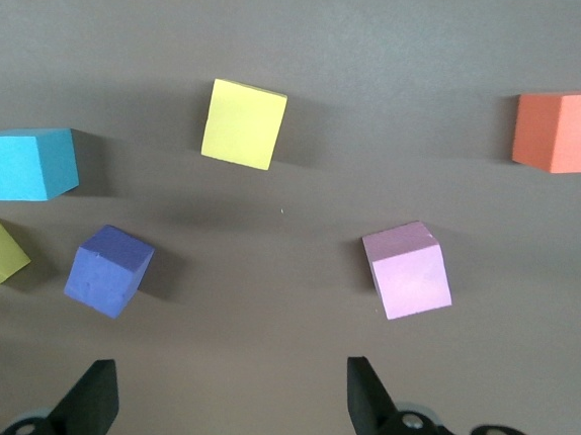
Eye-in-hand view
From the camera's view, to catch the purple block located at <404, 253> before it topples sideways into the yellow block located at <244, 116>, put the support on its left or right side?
Left

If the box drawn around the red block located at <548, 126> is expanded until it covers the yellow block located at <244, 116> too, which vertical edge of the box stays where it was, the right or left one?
Right

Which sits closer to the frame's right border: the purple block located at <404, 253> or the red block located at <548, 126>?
The red block

